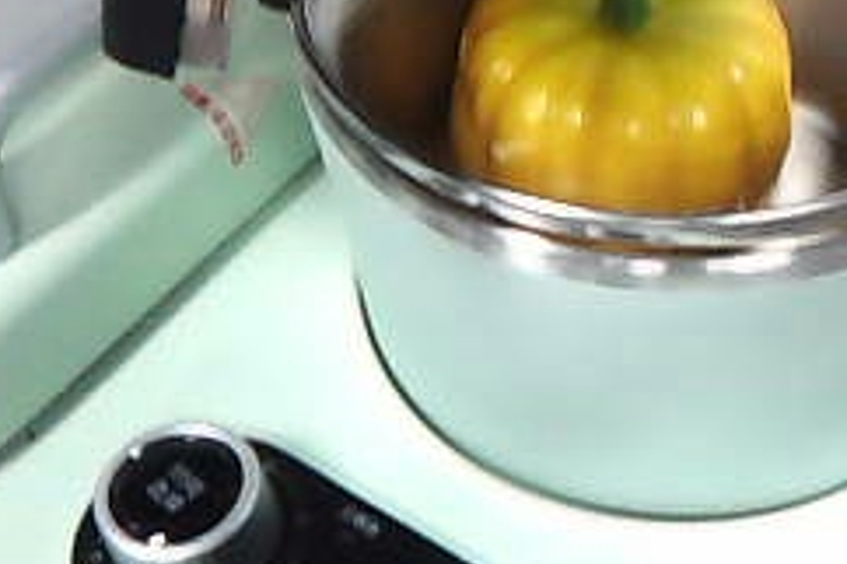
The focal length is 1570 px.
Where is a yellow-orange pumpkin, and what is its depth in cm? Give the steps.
Location: (624, 82)
Edges: (455, 59), (793, 94)
Span in the image = √((793 − 455)² + (94 − 59)²) = 340 px
Actual span ≈ 7.7 cm
Distance = focal length × actual span ÷ span in the image = 1570 × 7.7 ÷ 340 = 35.6 cm
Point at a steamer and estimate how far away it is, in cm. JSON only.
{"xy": [694, 387], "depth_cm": 29.2}
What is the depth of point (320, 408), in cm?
35.1
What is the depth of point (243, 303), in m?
0.368
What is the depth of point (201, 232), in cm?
36.7
